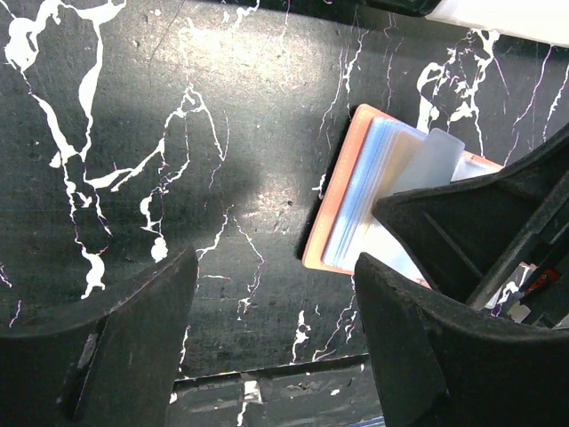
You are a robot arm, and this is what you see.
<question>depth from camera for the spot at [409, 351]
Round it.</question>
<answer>Approximately 0.09 m</answer>
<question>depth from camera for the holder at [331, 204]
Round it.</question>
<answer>Approximately 0.22 m</answer>
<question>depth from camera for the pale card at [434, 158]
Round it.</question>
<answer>Approximately 0.21 m</answer>
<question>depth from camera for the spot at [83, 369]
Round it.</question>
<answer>Approximately 0.07 m</answer>
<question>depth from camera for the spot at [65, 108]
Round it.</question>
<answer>Approximately 0.16 m</answer>
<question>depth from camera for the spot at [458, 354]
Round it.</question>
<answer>Approximately 0.06 m</answer>
